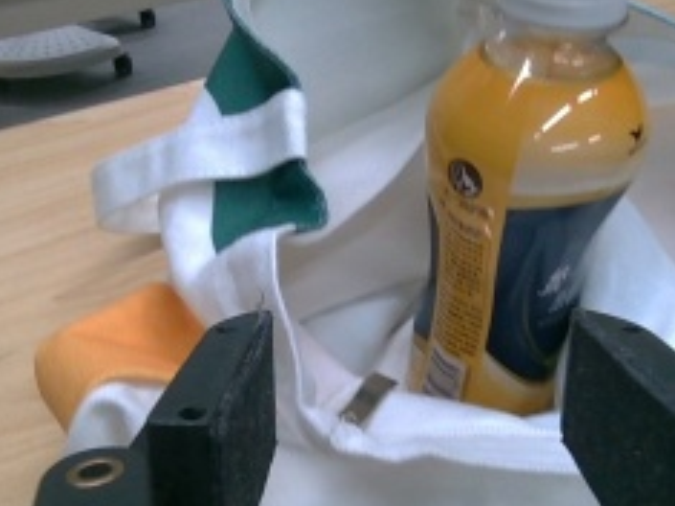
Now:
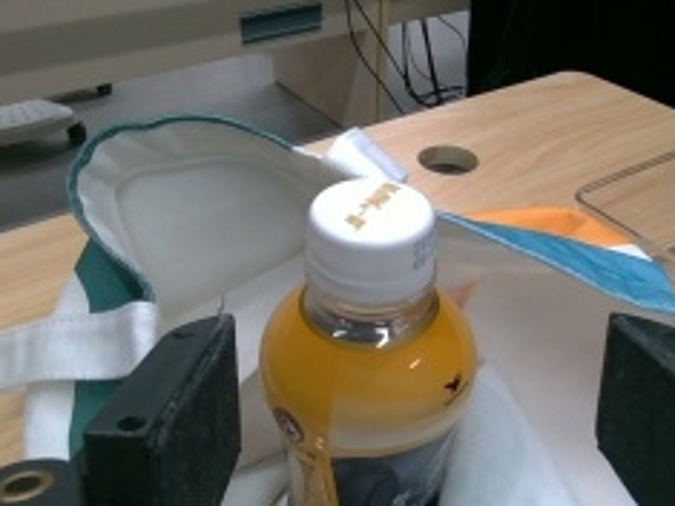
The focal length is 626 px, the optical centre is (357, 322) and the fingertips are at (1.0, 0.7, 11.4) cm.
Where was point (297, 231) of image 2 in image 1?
[434, 53]
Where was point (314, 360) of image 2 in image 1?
[501, 98]
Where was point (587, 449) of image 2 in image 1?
out of view
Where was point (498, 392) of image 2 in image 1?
[630, 212]
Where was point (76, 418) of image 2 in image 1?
[215, 222]
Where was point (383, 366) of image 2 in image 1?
[572, 101]
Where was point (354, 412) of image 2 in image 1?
[541, 150]
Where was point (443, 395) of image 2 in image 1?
[628, 142]
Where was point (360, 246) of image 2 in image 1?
out of view
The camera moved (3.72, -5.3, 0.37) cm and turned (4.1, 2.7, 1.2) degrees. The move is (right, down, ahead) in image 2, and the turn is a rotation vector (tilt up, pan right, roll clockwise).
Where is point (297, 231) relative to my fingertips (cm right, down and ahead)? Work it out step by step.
Match in image 1: (434, 53)
Lens distortion: small
With the camera's turn undone = (434, 53) rotated by (-4.1, -2.7, -1.2) degrees = (398, 104)
Disparity in y = 104 − 231 = -127 px
Pixels from centre = 104 − 322 = -218 px
Depth = (focal length × move down − pixels from centre × move ahead) / disparity = (626 × (-5.3) − (-218) × 0.37) / (-127) = (-3317.8 − (-80.66)) / (-127) = -3237.14 / (-127) = 25.5 cm
Right of the camera = (x − centre x) × depth / focal length = (297 − 357) × 25.5 / 626 = -2.4 cm
Down from the camera = (y − centre y) × depth / focal length = (231 − 322) × 25.5 / 626 = -3.7 cm
From the fingertips = (right, down, depth) − fingertips = (-2.4, -3.7, 25.5) − (1.0, 0.7, 11.4) = (-3.4, -4.4, 14.1) cm
Between the fingers? no
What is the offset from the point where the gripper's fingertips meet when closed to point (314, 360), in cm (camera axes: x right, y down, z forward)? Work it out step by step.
Match in image 1: (501, 98)
Lens distortion: small
With the camera's turn undone = (501, 98) rotated by (-4.1, -2.7, -1.2) degrees = (463, 147)
Disparity in y = 147 − 360 = -213 px
Pixels from centre = 147 − 322 = -175 px
Depth = (focal length × move down − pixels from centre × move ahead) / disparity = (626 × (-5.3) − (-175) × 0.37) / (-213) = (-3317.8 − (-64.75)) / (-213) = -3253.05 / (-213) = 15.3 cm
Right of the camera = (x − centre x) × depth / focal length = (314 − 357) × 15.3 / 626 = -1.1 cm
Down from the camera = (y − centre y) × depth / focal length = (360 − 322) × 15.3 / 626 = 0.9 cm
From the fingertips = (right, down, depth) − fingertips = (-1.1, 0.9, 15.3) − (1.0, 0.7, 11.4) = (-2.1, 0.2, 3.9) cm
Between the fingers? no
